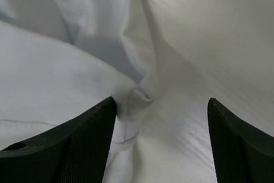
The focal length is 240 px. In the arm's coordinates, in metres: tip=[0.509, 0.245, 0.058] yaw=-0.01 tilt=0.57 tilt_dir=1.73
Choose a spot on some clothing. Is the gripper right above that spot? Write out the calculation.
Clothing: pixel (28, 48)
Going straight down, the gripper lands at: (168, 81)
Gap right in the image ~ -0.085 m
Gap up in the image ~ 0.031 m
Image right, in the arm's axes = (cos(yaw), sin(yaw)) = (cos(-0.01), sin(-0.01)) = (1.000, -0.010)
Image up, in the arm's axes = (-sin(yaw), cos(yaw)) = (0.010, 1.000)
Move = gap right * image right + gap up * image up = -0.085 * (1.000, -0.010) + 0.031 * (0.010, 1.000) = (-0.085, 0.032) m
Target = tip + move = (0.509, 0.245) + (-0.085, 0.032) = (0.424, 0.277) m
Length of the move = sqrt((-0.085)**2 + 0.032**2) = 0.091 m
Lined up (within 0.02 m)? 0.091 >= 0.02, so no
